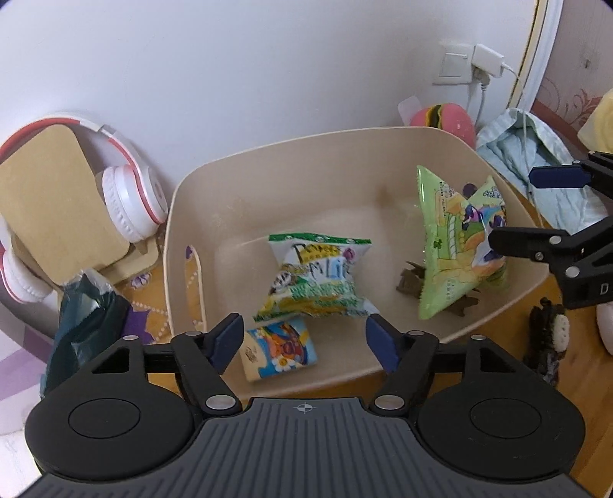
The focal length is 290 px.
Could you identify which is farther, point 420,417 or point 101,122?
point 101,122

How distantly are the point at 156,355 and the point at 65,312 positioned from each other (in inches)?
9.50

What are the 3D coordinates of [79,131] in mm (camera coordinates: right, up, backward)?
(-262, 138, -228)

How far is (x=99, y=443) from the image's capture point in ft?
0.120

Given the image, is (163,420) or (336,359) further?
(336,359)

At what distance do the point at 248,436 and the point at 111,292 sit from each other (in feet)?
1.007

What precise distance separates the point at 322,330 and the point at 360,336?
0.037m

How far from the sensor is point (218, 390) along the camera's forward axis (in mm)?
65

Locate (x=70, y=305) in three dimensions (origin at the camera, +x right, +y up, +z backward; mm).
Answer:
(-255, -58, -224)

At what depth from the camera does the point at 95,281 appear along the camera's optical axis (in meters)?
0.269

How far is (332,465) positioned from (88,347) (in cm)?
30.6

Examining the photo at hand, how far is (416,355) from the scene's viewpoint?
8.1 centimetres

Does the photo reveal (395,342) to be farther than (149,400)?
Yes

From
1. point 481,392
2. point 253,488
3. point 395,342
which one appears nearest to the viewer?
point 253,488

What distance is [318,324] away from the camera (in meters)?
0.270

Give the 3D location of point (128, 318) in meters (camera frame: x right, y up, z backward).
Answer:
(-0.203, -0.076, -0.271)

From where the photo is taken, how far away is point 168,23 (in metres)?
0.213

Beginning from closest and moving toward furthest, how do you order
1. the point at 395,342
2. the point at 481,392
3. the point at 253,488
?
the point at 253,488, the point at 481,392, the point at 395,342

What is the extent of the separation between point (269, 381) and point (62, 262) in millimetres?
274

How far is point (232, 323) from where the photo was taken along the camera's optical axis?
12.2 centimetres

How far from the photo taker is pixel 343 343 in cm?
26.1

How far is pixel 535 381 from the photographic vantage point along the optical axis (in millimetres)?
55

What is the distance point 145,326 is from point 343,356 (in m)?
0.211
